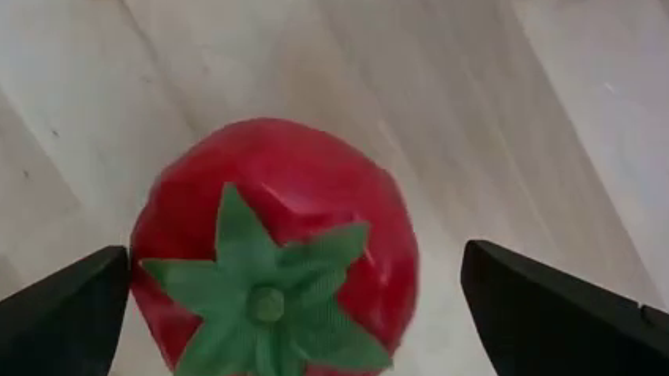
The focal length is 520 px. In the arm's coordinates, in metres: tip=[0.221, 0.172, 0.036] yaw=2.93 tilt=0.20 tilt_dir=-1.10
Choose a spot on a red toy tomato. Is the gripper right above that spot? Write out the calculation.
Red toy tomato: pixel (273, 240)
Spot straight below the gripper: (309, 271)
Offset right in the image ≈ -0.006 m
Offset up in the image ≈ 0.011 m
Image right, in the arm's axes = (cos(yaw), sin(yaw)) = (cos(2.93), sin(2.93)) = (-0.978, 0.210)
Image up, in the arm's axes = (-sin(yaw), cos(yaw)) = (-0.210, -0.978)
Move = offset right × image right + offset up × image up = -0.006 × (-0.978, 0.210) + 0.011 × (-0.210, -0.978) = (0.004, -0.012) m
Target = tip + move = (0.221, 0.172) + (0.004, -0.012) = (0.225, 0.160) m
Distance to move = √(0.004² + (-0.012)²) = 0.013 m
Lined up (within 0.02 m)? 0.013 < 0.02, so yes
